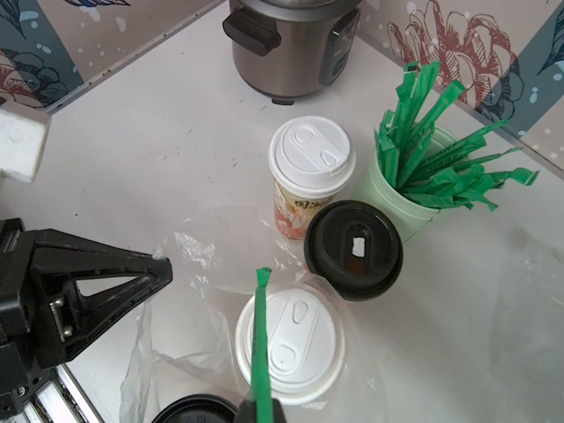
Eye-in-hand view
[request] Looking at this photo, what's the depth of the point at column 281, row 16? (Unit: millimeters) Format: JSON
[reply] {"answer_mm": 431}
[request] Of the point at column 384, row 210 and the point at column 374, row 334, which has the smaller depth? Format: JSON
[reply] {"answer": "point at column 384, row 210"}
[request] Verify: the point at column 475, row 47 has smaller depth from the camera than the point at column 25, row 316. Format: JSON
[reply] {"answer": false}
[request] Please verify whether the lens is less than 660 mm from the point at column 385, row 202. Format: JSON
[reply] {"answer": true}
[request] What's the z-distance of the point at column 421, row 9 from the camera? (Unit: millimeters) Format: JSON
[reply] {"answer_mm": 620}
